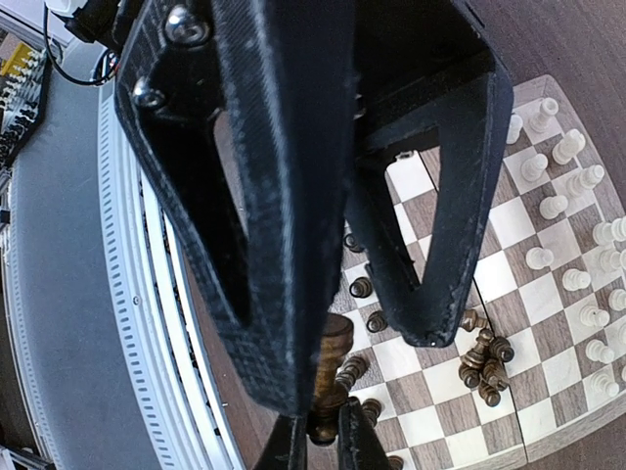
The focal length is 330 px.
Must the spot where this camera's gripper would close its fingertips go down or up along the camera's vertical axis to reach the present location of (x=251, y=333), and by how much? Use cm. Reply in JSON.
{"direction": "up", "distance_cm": 3.8}

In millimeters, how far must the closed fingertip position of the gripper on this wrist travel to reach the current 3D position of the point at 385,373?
157

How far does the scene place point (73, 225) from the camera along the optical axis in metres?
0.405

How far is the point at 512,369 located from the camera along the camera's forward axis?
201mm

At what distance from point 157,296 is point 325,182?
1.176 ft

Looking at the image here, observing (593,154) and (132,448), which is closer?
(593,154)

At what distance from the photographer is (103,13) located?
32.3 centimetres

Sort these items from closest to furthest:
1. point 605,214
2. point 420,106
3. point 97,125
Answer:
point 420,106 < point 605,214 < point 97,125

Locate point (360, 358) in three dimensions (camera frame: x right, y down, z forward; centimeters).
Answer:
(3.2, 9.6, 23.8)

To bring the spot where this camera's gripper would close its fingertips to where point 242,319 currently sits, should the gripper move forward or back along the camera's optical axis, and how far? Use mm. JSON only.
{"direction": "back", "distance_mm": 38}

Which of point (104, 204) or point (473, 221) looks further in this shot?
point (104, 204)

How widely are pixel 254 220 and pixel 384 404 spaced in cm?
23.6

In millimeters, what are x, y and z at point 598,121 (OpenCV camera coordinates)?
(254, -100, 215)

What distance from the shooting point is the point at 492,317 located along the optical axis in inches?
8.32

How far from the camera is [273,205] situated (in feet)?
0.130

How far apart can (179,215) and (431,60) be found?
7.2cm

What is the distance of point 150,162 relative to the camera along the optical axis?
6.2 cm

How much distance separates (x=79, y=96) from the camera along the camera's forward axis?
45.2 cm

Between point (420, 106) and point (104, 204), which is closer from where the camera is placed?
point (420, 106)

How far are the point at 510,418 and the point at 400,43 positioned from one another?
25.8 centimetres

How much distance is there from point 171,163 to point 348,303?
203 mm

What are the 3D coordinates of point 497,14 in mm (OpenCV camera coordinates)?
(182, -221, 253)

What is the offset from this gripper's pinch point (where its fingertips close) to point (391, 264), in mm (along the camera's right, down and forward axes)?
(19, -45, 1)

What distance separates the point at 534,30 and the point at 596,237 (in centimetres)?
21.1

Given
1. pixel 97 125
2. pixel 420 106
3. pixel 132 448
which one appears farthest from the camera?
pixel 97 125

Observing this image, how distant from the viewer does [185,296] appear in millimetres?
325

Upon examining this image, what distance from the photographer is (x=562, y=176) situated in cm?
20.4
